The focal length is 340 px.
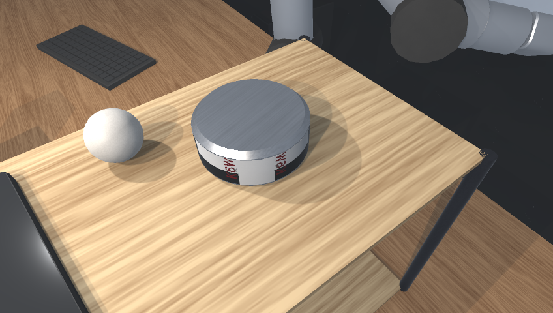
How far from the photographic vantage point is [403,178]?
242mm

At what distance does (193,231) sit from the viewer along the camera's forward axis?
21.8 centimetres

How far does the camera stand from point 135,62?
2.582 ft

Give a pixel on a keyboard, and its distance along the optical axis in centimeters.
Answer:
(96, 56), 80.8 centimeters

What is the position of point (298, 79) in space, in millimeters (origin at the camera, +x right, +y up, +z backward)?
(21, 73, -325)

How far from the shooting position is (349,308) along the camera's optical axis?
422 mm

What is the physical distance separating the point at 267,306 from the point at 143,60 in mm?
739

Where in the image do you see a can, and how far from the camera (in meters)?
[252, 132], 0.228 meters

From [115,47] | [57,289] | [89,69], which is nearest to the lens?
[57,289]

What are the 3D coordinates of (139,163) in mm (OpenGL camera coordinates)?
(-103, -6, -258)

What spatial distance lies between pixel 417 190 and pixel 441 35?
31.3 cm

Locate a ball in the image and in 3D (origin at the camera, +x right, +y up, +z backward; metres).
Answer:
(113, 135), at (-0.110, 0.014, -0.232)

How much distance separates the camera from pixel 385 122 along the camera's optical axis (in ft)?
0.926

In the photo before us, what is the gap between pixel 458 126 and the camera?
1508 mm

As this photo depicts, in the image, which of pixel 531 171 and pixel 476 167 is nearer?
pixel 476 167

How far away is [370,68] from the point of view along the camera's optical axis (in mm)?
1821

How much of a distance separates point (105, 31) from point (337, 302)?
35.24 inches

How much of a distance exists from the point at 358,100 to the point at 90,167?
8.83 inches

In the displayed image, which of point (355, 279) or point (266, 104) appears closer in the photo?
point (266, 104)

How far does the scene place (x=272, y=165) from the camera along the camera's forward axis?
0.225 meters
